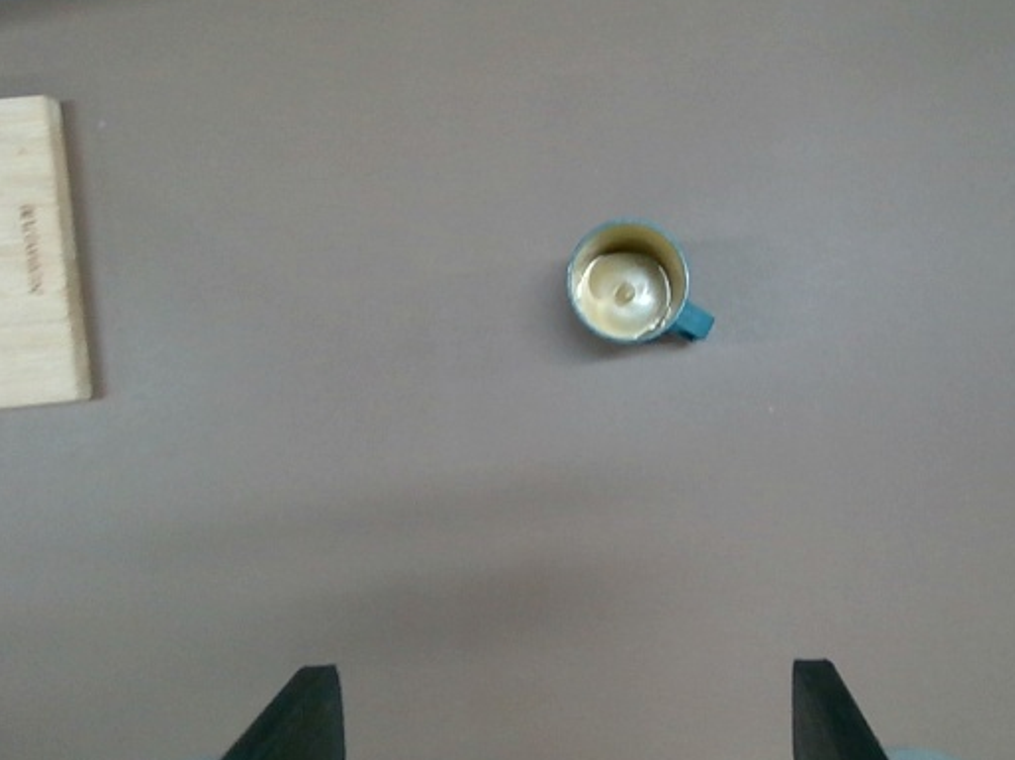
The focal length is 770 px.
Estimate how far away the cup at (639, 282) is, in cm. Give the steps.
Actual size ≈ 9.2 cm
Edges: (635, 221), (643, 341)
Size in pixels = sqrt((643 - 635)^2 + (341 - 221)^2) = 120 px
Depth = focal length * actual size / size in pixels = 770 * 9.2 / 120 = 59.0 cm
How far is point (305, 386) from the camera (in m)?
0.61
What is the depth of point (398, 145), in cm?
60.5
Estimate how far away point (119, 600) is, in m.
0.61
